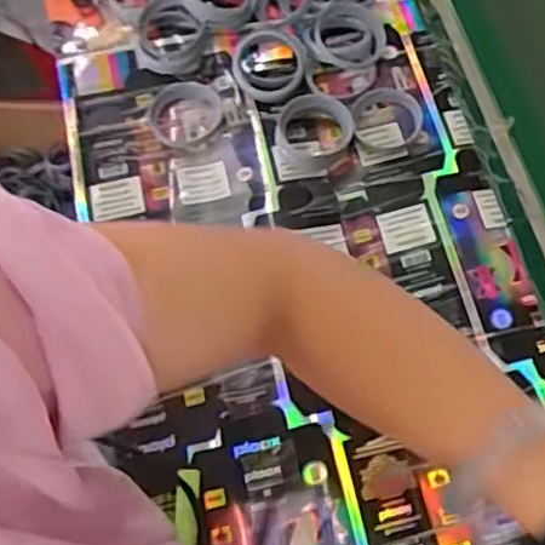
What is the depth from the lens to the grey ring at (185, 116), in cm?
60.6
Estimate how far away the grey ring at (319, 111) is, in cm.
60.1
